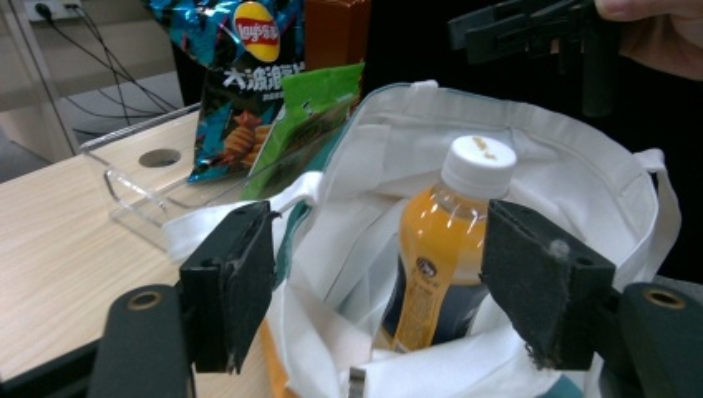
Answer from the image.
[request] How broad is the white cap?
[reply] approx. 2.8 centimeters
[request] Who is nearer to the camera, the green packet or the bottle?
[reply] the bottle
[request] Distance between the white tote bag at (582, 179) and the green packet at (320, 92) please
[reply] approx. 24.2 centimeters
